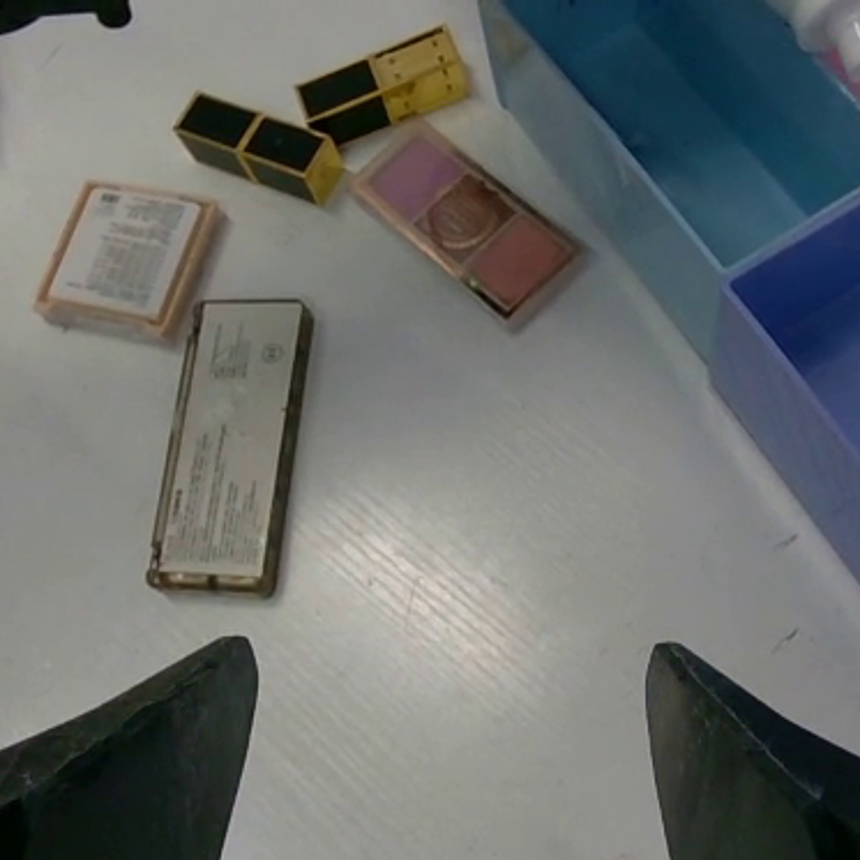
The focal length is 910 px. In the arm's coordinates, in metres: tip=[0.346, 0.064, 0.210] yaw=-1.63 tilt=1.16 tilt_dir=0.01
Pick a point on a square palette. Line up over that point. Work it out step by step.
Square palette: pixel (423, 185)
Where the gripper would land: (544, 748)
Offset right in the image ≈ -0.049 m
Offset up in the image ≈ 0.242 m
Image right, in the arm's axes = (cos(yaw), sin(yaw)) = (cos(-1.63), sin(-1.63)) = (-0.059, -0.998)
Image up, in the arm's axes = (-sin(yaw), cos(yaw)) = (0.998, -0.059)
Move = offset right × image right + offset up × image up = -0.049 × (-0.059, -0.998) + 0.242 × (0.998, -0.059) = (0.244, 0.035) m
Target = tip + move = (0.346, 0.064) + (0.244, 0.035) = (0.590, 0.099) m
Length of the move = √(0.244² + 0.035²) = 0.246 m
Lined up to begin with (within 0.02 m)? 0.246 ≥ 0.02, so no
